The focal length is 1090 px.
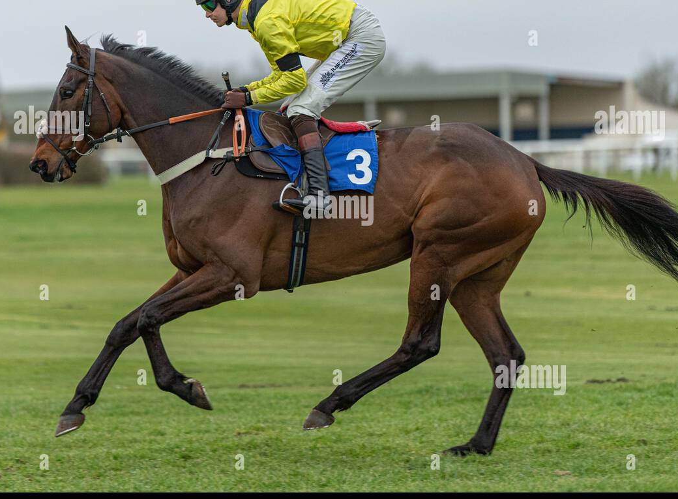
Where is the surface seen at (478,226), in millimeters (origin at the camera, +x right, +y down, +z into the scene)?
(782, -132, 6136)

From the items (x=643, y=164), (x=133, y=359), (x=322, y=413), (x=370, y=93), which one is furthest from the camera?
(x=370, y=93)

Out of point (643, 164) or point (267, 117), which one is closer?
point (267, 117)

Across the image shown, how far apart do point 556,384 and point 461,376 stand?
1226mm

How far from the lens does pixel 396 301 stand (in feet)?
45.0

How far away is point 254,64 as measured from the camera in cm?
5553

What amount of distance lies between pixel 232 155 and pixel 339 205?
2.19 ft

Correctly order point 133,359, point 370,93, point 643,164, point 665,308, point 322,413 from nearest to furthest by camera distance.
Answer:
point 322,413 → point 133,359 → point 665,308 → point 643,164 → point 370,93

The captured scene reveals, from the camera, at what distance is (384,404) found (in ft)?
25.5

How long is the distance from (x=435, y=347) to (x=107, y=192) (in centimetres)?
2994

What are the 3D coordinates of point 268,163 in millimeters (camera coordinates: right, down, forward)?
(-396, -482, 6116)

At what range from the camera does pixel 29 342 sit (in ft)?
35.7

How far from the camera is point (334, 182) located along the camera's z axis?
6.06 m

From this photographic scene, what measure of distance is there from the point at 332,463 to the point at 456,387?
256cm

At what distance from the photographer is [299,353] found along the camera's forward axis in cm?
1013

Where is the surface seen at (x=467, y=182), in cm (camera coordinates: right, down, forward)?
(72, -38, 614)

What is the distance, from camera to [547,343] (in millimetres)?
10378

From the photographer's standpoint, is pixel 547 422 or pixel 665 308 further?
pixel 665 308

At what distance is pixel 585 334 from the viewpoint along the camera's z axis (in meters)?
10.8

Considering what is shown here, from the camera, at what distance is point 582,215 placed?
878 inches

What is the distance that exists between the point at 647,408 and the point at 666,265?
1092 mm

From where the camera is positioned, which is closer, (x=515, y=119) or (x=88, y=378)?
(x=88, y=378)

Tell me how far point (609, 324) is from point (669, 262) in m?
4.84
